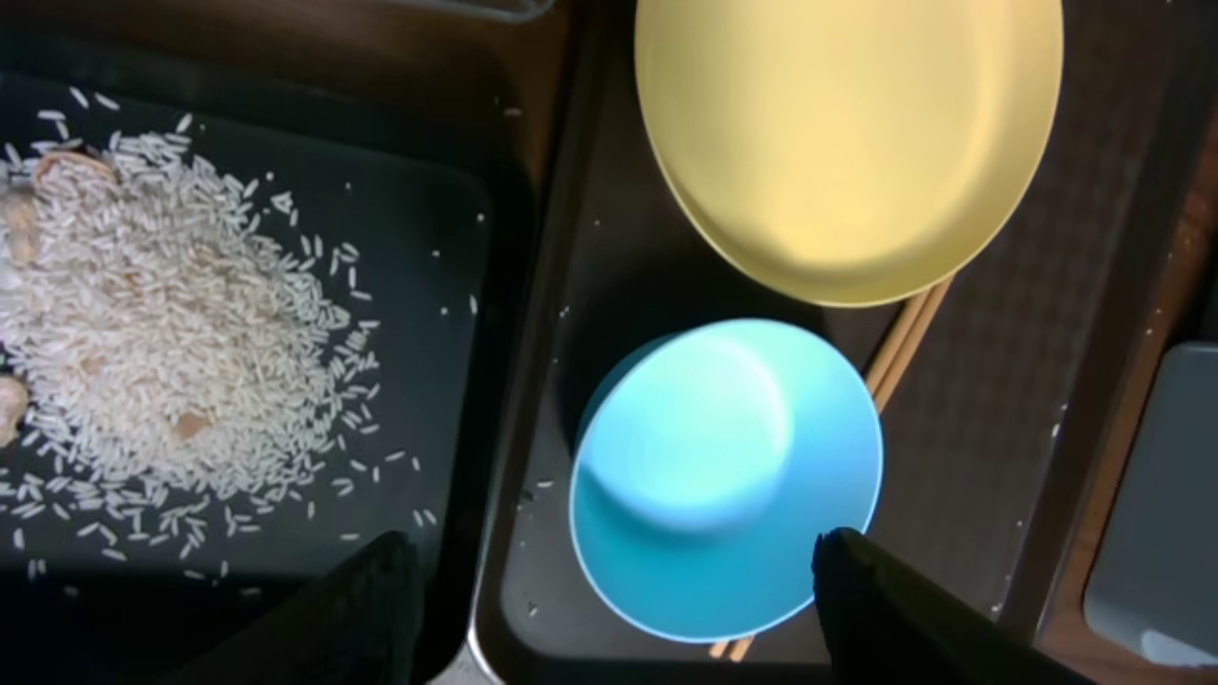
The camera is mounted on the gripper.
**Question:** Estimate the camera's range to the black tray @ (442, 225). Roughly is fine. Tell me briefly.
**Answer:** 218 millimeters, roughly.

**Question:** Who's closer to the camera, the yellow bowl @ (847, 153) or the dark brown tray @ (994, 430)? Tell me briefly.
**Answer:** The yellow bowl is closer to the camera.

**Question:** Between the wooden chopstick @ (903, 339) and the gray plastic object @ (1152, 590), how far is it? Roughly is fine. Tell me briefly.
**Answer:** Approximately 203 millimeters.

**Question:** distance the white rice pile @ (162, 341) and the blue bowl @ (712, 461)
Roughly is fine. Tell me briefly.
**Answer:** Roughly 203 millimeters in a straight line.

